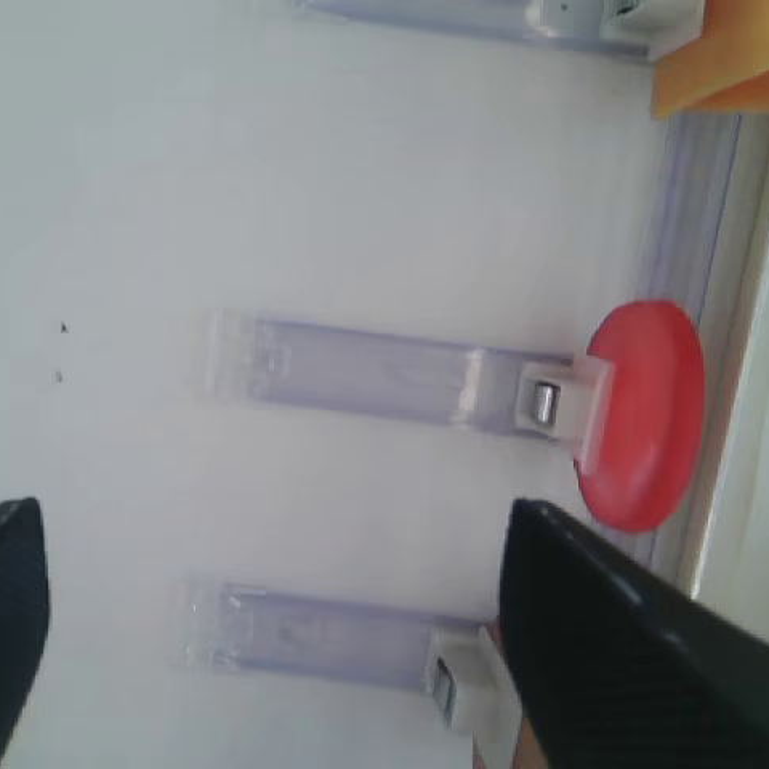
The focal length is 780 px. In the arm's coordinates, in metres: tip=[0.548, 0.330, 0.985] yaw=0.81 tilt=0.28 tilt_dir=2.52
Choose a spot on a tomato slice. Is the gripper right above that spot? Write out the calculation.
Tomato slice: at (641, 412)
Spot straight below the gripper: (285, 371)
Gap right in the picture ≈ 0.117 m
Gap up in the picture ≈ -0.006 m
Picture right, in the arm's axes = (cos(yaw), sin(yaw)) = (cos(0.81), sin(0.81)) = (0.689, 0.724)
Picture up, in the arm's axes = (-sin(yaw), cos(yaw)) = (-0.724, 0.689)
Move = gap right · picture right + gap up · picture up = 0.117 · (0.689, 0.724) + (-0.006) · (-0.724, 0.689) = (0.085, 0.081) m
Target = tip + move = (0.548, 0.330) + (0.085, 0.081) = (0.633, 0.411) m
Length of the move = √(0.085² + 0.081²) = 0.117 m
Lined up (within 0.02 m)? 0.117 ≥ 0.02, so no
